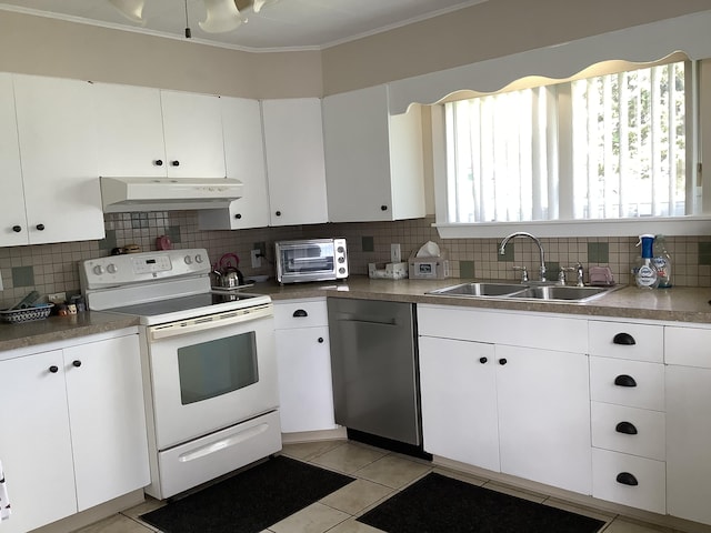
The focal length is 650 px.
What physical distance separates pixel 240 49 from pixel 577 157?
2072mm

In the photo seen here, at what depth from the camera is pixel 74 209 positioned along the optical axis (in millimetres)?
3193

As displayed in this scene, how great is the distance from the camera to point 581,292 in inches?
126

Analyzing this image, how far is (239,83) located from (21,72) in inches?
49.2

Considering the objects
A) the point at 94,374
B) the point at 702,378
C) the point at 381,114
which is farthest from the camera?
the point at 381,114

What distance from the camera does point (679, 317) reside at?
2.45m

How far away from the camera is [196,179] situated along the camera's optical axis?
142 inches

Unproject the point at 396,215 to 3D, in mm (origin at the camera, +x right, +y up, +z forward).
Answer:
(234, 291, 3752)

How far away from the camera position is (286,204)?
4.00m

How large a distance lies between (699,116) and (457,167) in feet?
4.25

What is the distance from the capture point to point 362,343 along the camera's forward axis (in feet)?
11.6

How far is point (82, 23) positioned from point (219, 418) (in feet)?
6.88

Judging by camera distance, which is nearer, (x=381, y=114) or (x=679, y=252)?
(x=679, y=252)

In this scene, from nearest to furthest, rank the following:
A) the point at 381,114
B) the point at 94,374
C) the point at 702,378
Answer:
the point at 702,378
the point at 94,374
the point at 381,114

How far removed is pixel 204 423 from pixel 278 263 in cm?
109

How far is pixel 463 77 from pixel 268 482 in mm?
2316

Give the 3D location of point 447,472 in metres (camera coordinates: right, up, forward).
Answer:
(0.46, -1.04, 3.29)

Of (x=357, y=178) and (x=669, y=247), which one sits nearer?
(x=669, y=247)

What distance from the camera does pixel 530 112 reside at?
11.3 feet

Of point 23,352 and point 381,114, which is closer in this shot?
point 23,352

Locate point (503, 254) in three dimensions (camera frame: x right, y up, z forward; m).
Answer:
(0.83, 0.07, 3.64)

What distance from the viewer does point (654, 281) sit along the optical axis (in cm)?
301

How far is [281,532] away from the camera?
280cm
